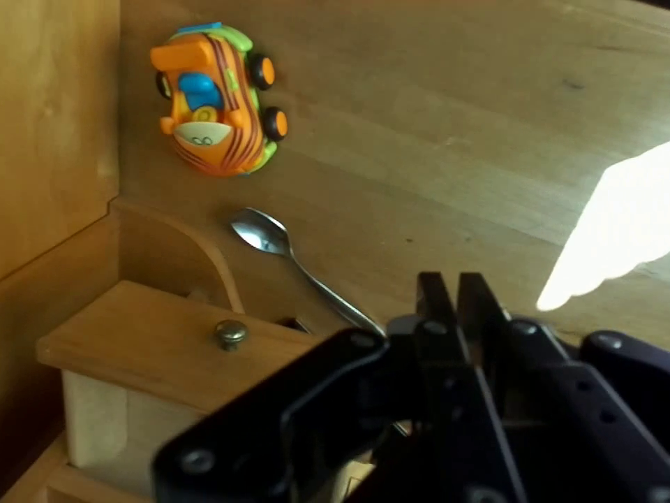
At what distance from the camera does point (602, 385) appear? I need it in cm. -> 9.5 centimetres.
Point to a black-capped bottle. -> Black-capped bottle not found.
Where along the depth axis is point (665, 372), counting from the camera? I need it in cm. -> 10.5 centimetres.
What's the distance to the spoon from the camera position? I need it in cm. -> 51.7 centimetres.
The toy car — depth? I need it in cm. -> 41.1 centimetres.
